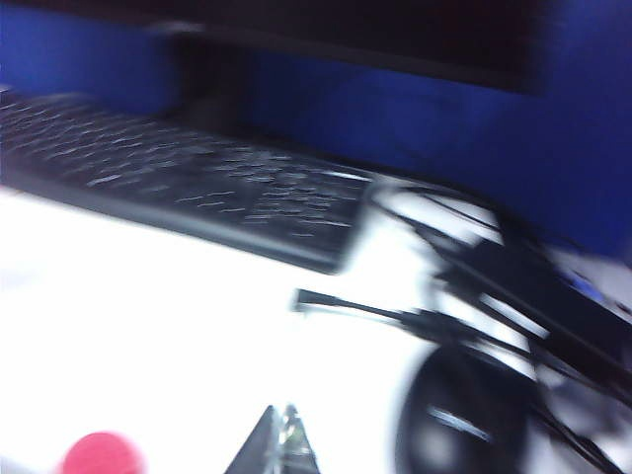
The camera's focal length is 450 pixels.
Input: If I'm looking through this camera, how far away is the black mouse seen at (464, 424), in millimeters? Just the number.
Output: 191
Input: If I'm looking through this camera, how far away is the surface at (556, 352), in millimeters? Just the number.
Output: 299
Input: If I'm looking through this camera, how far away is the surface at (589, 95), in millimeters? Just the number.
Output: 489
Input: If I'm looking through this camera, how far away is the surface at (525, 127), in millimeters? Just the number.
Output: 521
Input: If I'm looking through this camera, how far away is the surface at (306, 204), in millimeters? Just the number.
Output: 383
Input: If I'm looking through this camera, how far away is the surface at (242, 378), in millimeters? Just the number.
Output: 243
